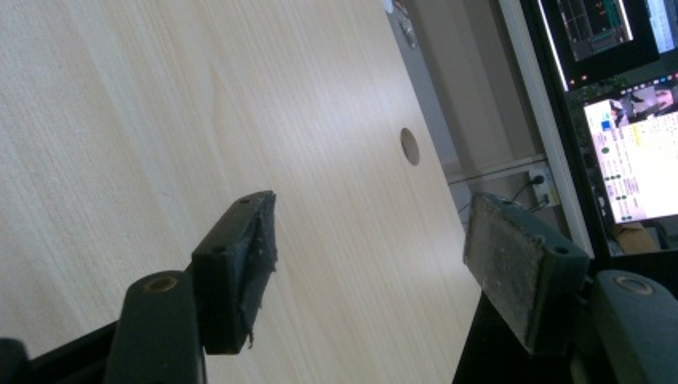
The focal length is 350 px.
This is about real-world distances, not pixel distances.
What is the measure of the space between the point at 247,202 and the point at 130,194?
0.109 meters

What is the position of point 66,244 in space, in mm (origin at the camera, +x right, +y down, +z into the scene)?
(-115, 22, 145)

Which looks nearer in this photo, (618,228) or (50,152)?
(50,152)

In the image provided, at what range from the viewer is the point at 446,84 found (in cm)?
165.7

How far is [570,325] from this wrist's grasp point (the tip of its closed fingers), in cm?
6.1

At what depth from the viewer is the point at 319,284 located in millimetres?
262

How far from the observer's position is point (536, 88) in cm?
151.4

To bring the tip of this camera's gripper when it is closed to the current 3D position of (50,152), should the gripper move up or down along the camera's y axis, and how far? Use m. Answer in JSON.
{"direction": "up", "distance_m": 0.023}

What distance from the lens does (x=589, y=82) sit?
183.4 centimetres

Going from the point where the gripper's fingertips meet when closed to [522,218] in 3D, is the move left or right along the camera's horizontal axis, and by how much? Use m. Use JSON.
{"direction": "right", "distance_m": 0.035}

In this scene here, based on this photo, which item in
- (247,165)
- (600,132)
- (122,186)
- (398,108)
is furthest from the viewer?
(600,132)

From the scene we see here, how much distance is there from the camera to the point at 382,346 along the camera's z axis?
30.9cm

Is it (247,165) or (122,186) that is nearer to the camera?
(122,186)

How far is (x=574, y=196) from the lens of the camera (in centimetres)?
158.9

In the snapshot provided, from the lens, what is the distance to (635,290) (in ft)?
0.204

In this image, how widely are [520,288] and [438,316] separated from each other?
36.7 cm

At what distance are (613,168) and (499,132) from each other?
882 millimetres

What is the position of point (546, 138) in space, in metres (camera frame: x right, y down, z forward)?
(0.937, -0.240, 1.560)

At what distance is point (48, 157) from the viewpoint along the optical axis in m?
0.147

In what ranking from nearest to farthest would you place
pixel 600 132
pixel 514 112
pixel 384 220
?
pixel 384 220 < pixel 514 112 < pixel 600 132

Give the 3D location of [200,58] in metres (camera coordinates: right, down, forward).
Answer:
(-0.088, -0.085, 0.220)

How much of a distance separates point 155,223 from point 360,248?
0.183 meters

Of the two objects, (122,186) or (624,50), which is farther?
(624,50)

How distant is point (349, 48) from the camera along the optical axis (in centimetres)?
38.1

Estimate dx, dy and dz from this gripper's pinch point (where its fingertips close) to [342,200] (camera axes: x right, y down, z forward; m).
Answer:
(-0.005, 0.002, 0.197)

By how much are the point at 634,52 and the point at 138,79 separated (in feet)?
7.483

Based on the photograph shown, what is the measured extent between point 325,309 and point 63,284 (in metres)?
0.166
